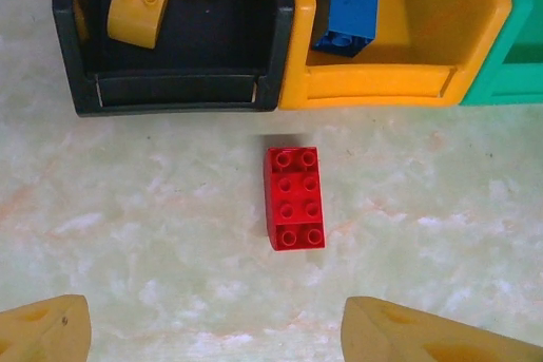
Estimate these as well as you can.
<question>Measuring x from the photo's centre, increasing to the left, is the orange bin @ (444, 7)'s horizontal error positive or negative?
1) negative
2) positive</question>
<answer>1) negative</answer>
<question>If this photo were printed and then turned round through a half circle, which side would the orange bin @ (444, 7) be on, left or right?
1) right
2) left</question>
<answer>2) left</answer>
